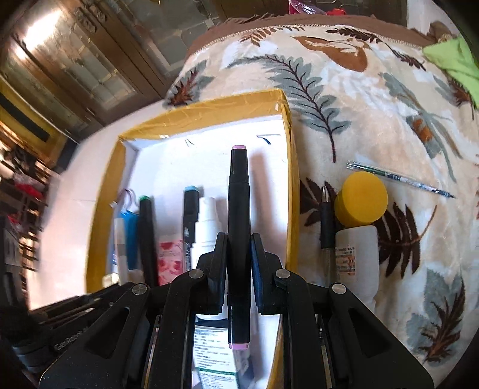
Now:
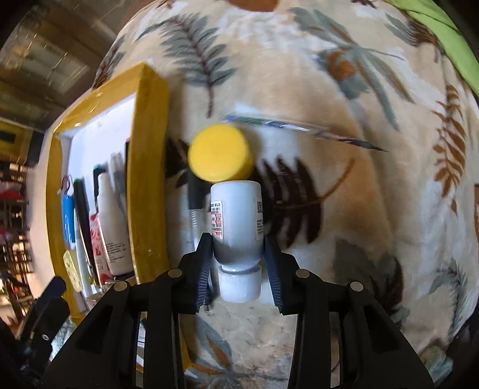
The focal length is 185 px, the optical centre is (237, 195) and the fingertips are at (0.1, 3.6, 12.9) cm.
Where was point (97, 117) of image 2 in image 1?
[187, 133]
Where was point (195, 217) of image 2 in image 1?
[329, 255]
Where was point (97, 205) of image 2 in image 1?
[192, 232]
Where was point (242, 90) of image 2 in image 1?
[359, 143]
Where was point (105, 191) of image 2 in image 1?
[213, 218]
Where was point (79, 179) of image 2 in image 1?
[148, 197]
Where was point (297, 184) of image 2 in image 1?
[407, 226]
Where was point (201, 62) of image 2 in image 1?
[315, 108]
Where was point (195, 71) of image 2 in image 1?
[311, 115]
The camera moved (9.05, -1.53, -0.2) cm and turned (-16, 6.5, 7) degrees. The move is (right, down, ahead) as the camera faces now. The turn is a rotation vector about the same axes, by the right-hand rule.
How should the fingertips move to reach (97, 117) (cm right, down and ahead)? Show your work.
Match in image 1: (187, 133)
Lens distortion: too large to triangulate
Depth ≈ 17.5 cm
Right of the camera ≈ -18.6 cm
Down from the camera ≈ -10.4 cm
Offset = (right, down, depth) - fingertips = (-18.6, -10.4, 17.5) - (0.1, 3.6, 12.9) = (-18.7, -14.0, 4.6) cm
Between the fingers? no
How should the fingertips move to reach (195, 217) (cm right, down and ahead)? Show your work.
Match in image 1: (329, 255)
Lens distortion: too large to triangulate
Depth ≈ 14.5 cm
Right of the camera = (x - centre x) × depth / focal length = (195 - 237) × 14.5 / 185 = -3.3 cm
Down from the camera = (y - centre y) × depth / focal length = (217 - 195) × 14.5 / 185 = 1.7 cm
Offset = (right, down, depth) - fingertips = (-3.3, 1.7, 14.5) - (0.1, 3.6, 12.9) = (-3.4, -1.9, 1.6) cm
Between the fingers? no
